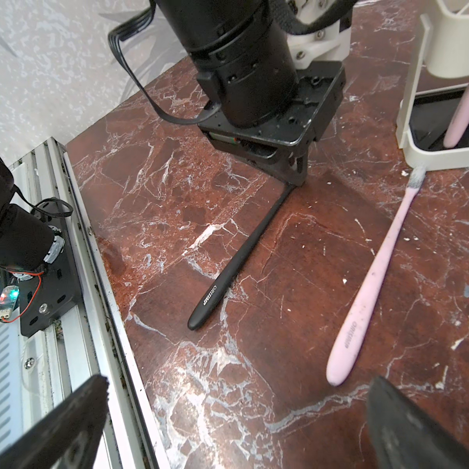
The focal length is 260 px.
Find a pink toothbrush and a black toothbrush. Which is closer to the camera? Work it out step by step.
Pink toothbrush: pixel (351, 334), depth: about 18.2 cm
Black toothbrush: pixel (213, 295), depth: about 23.4 cm
Depths: 18.2 < 23.4
Closer to the camera: pink toothbrush
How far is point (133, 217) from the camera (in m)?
0.333
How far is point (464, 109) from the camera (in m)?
0.193
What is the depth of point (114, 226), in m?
0.336
